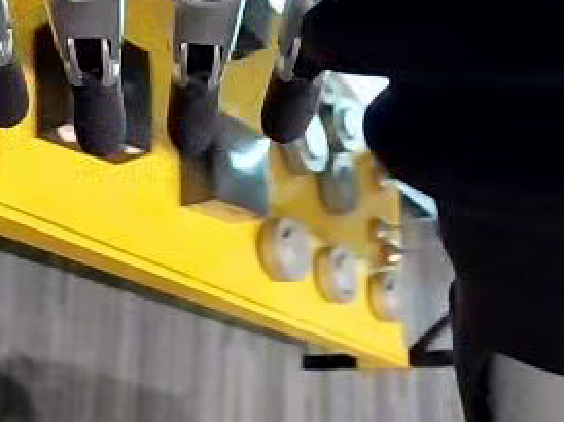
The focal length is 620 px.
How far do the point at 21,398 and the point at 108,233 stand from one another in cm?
27.1

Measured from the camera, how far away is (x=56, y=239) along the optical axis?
1.766 feet

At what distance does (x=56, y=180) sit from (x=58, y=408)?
1.122ft

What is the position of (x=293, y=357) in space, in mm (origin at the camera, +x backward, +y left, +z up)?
(-1142, -18, -271)

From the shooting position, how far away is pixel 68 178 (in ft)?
1.774

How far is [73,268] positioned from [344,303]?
381 millimetres

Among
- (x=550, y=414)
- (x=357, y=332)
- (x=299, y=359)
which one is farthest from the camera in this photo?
(x=299, y=359)

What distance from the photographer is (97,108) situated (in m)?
0.169

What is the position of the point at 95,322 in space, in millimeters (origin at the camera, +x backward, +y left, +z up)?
(-796, 248, -148)

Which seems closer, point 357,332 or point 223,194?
point 223,194

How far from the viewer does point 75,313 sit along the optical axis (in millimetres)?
773

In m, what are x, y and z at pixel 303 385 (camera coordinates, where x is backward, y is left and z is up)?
(-1.152, -0.037, -0.327)

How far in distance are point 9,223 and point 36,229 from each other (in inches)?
0.90

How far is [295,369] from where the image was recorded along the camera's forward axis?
1141 millimetres

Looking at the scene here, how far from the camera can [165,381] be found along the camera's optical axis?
0.878 m

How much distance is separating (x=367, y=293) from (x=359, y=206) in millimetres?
132

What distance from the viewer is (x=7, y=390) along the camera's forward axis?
67.8 centimetres

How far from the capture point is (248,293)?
727 millimetres

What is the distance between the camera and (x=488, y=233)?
0.205ft

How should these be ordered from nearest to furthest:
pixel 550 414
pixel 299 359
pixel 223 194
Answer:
1. pixel 550 414
2. pixel 223 194
3. pixel 299 359

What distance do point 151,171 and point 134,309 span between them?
0.984ft
